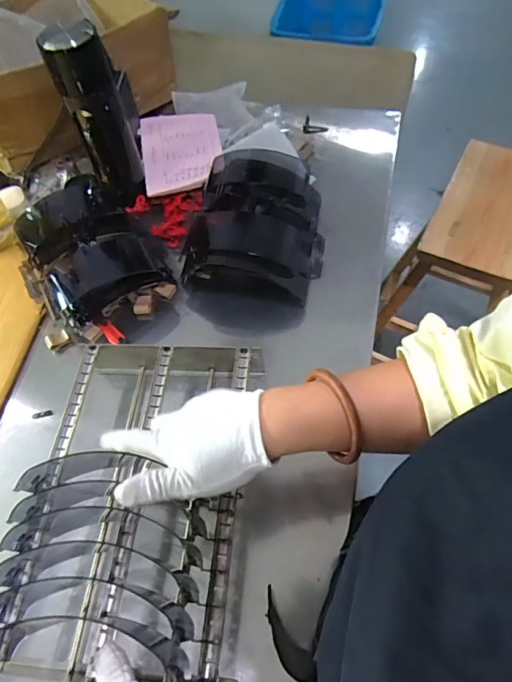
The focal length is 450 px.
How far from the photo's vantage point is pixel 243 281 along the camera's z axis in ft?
1.913

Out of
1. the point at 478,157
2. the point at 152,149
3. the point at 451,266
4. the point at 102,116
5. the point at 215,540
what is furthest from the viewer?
the point at 478,157

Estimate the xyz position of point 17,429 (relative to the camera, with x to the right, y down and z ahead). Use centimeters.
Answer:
(-28.5, 10.6, 54.1)

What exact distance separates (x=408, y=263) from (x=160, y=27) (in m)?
0.883

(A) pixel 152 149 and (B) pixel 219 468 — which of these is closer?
(B) pixel 219 468

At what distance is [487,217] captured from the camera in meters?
0.871

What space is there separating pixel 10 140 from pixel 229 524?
0.656 meters

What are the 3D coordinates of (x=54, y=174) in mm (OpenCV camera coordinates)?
(-335, -278, 754)

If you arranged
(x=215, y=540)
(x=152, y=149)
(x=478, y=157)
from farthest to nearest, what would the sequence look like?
(x=478, y=157) → (x=152, y=149) → (x=215, y=540)

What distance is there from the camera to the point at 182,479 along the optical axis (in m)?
0.336

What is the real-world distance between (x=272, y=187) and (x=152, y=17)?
1.469 feet

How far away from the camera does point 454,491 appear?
0.200 meters

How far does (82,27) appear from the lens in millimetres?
552

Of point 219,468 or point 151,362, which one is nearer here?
point 219,468

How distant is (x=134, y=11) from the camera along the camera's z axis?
0.842m

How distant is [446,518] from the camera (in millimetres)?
197

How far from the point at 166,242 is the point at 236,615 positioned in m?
0.495

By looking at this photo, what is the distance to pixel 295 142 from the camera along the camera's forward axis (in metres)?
0.722

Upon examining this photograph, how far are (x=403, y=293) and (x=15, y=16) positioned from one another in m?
0.919

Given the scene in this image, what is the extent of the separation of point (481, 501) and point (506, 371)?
144 mm

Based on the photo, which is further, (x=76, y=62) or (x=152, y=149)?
(x=152, y=149)

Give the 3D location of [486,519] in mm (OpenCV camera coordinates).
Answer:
(92, 71, 181)

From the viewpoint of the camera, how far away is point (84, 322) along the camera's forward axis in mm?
604
